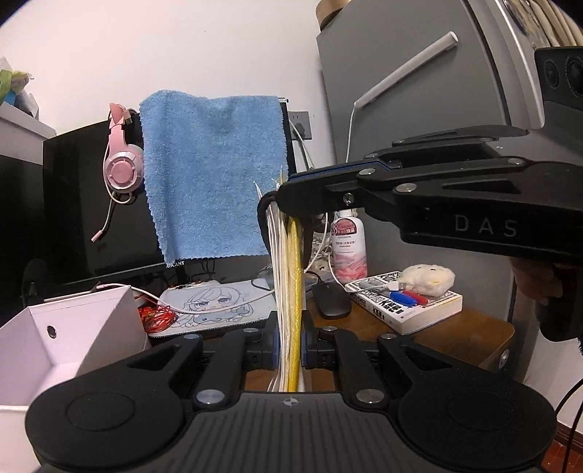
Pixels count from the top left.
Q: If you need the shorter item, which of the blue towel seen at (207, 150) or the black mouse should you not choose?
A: the blue towel
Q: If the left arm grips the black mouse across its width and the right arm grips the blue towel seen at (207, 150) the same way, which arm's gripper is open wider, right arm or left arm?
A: right arm
